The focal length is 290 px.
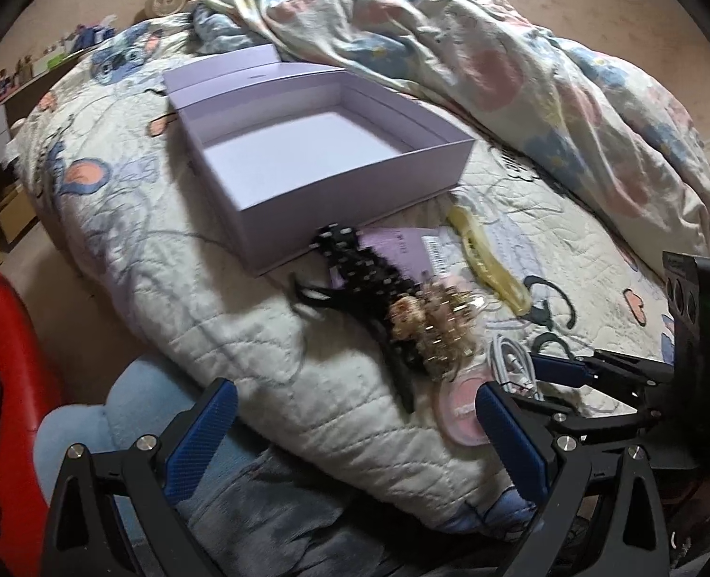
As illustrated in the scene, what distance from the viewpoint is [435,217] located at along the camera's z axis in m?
0.251

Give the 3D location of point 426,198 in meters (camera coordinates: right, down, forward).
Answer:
(0.067, -0.084, 0.257)

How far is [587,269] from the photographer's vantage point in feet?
0.909

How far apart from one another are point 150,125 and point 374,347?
41.1 cm

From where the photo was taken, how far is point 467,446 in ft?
0.477

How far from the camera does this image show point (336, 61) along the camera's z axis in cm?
44.3

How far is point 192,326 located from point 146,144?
0.274 metres

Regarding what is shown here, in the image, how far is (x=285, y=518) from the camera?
14.1 cm

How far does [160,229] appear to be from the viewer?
0.187m

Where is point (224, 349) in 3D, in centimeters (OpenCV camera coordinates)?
(-7.7, 3.5, 15.7)

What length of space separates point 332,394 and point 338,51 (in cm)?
60.1

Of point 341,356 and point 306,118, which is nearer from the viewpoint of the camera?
point 341,356

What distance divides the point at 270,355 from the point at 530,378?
17.1cm

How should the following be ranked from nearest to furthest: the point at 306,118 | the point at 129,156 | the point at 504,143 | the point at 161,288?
the point at 161,288 → the point at 129,156 → the point at 306,118 → the point at 504,143

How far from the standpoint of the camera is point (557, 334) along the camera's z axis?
8.23 inches

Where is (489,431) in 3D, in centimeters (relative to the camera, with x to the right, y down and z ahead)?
(5.1, 5.4, 9.2)

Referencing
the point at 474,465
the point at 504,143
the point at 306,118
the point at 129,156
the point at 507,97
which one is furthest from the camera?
the point at 504,143

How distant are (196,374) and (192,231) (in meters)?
0.106

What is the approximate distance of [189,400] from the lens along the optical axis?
0.163 metres

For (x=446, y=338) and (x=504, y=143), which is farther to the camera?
(x=504, y=143)

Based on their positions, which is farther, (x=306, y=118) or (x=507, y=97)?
(x=507, y=97)

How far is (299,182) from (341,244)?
0.133 metres

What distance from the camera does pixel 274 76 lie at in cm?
28.6
